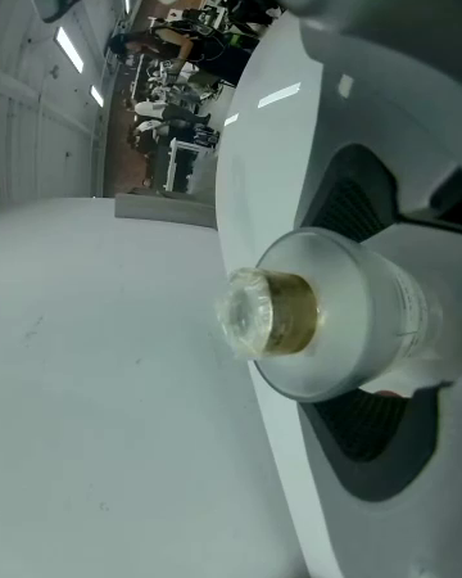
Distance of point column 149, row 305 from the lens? ~394 mm
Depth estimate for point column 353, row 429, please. ~69 mm
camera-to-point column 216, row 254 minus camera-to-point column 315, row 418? ~720 mm
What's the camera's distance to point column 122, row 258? ~556 mm
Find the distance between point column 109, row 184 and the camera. ~4974 mm
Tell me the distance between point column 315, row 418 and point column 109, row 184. ~6979 mm
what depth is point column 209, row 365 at ~301 mm
